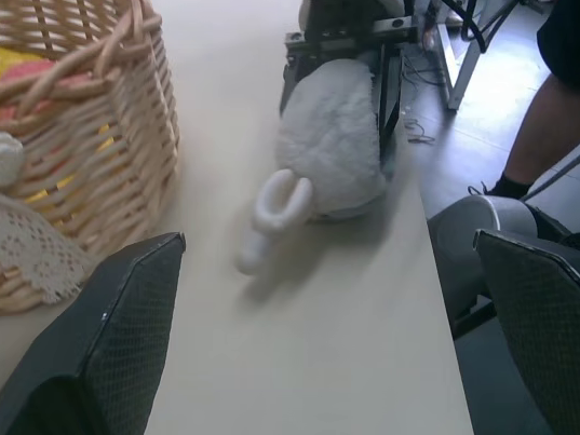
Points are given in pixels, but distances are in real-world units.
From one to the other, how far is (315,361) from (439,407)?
52mm

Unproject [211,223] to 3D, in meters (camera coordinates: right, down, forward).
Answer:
(-0.043, 0.004, 0.229)

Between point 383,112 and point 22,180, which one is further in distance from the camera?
point 383,112

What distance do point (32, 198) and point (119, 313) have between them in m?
0.12

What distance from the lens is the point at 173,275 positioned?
94 millimetres

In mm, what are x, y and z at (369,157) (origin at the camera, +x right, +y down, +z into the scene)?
(36, -28, 195)

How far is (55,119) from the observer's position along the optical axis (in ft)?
0.48

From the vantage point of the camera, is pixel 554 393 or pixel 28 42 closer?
pixel 554 393

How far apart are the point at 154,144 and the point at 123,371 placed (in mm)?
152

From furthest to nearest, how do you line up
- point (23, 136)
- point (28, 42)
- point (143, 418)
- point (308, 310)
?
point (28, 42)
point (308, 310)
point (23, 136)
point (143, 418)

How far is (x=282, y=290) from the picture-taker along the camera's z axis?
203 millimetres

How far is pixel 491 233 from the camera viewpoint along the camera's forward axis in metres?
0.10

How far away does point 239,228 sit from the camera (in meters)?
0.23

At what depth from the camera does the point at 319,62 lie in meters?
0.24

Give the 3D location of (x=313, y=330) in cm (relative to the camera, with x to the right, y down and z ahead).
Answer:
(1.0, 5.1, 19.0)

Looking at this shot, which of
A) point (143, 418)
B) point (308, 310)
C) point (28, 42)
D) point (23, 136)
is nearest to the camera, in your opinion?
point (143, 418)

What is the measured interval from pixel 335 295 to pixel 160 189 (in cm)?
10.2

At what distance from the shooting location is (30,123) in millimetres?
139

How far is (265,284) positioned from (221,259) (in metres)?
0.03

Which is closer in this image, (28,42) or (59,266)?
(59,266)

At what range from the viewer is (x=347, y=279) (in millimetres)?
209

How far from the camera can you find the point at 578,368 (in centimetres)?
6.9

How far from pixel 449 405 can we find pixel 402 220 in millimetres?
98
